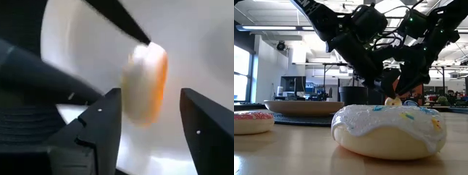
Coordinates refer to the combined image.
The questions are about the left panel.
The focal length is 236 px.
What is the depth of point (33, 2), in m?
0.20
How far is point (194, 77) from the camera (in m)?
0.16
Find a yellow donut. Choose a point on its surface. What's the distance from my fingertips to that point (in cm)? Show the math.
Where the fingertips would meet: at (154, 97), depth ≈ 10.9 cm
Yellow donut: at (145, 82), depth ≈ 12.1 cm
Ahead = object depth - fingertip depth = 12.1 - 10.9 = 1.2 cm
Right of the fingertips ≈ -0.4 cm
Down from the fingertips ≈ -0.6 cm
Straight-line distance = √(ahead² + right² + down²) = √(1.2² + (-0.4)² + (-0.6)²) = 1.4 cm
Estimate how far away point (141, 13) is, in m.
0.18
